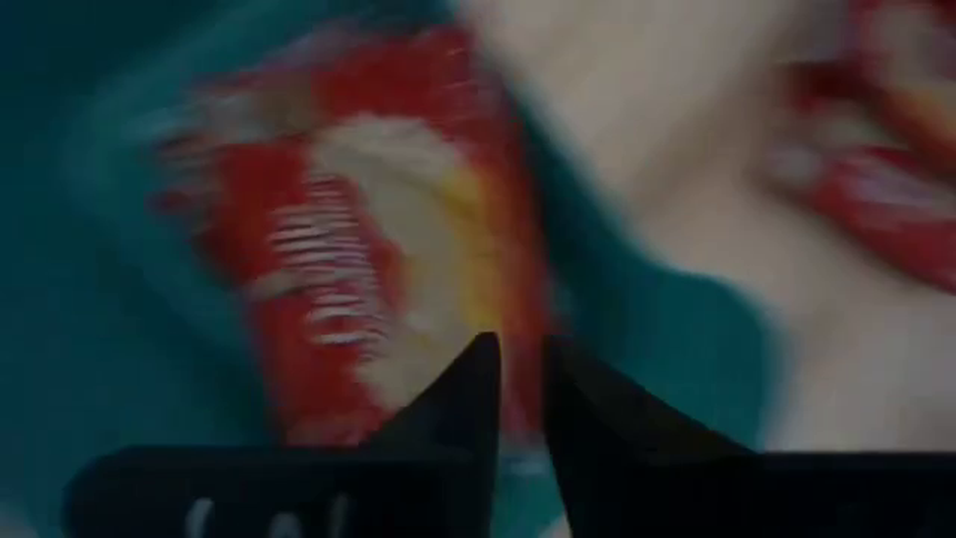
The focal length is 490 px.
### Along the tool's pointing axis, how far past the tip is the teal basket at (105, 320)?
Still 7.2 centimeters.

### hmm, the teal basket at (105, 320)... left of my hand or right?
Going by the photo, left.

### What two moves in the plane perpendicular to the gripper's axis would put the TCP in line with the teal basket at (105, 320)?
It's 15.7 centimeters to the left and 2.6 centimeters down in the gripper's frame.

